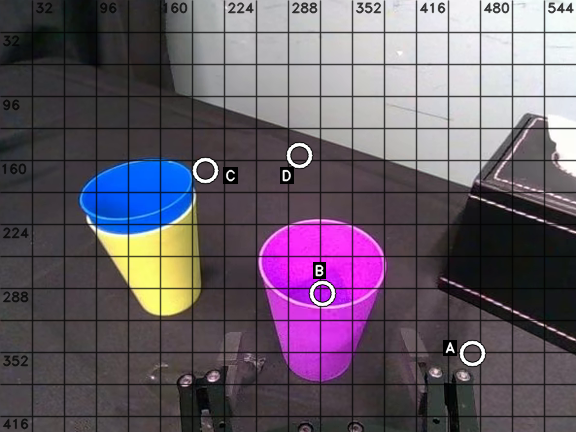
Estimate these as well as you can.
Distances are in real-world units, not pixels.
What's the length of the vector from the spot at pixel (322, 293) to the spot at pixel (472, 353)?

10.2 centimetres

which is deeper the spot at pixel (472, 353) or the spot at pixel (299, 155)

the spot at pixel (299, 155)

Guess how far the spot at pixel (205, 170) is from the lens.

41.8 centimetres

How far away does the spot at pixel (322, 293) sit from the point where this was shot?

24.6 centimetres

